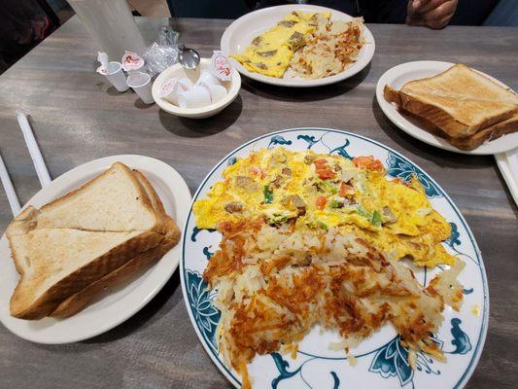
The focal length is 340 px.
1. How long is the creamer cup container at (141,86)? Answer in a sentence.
At its longest, the creamer cup container at (141,86) measures roughly 4.4cm.
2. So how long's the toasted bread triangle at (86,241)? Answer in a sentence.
The estimated length of the toasted bread triangle at (86,241) is 14.8cm.
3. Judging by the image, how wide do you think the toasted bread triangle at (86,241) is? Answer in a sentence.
To fit around the toasted bread triangle at (86,241), the fingers should spread 8.3cm.
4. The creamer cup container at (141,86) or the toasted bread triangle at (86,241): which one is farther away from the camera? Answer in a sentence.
Between the creamer cup container at (141,86) and the toasted bread triangle at (86,241), the object deeper in the scene is the creamer cup container.
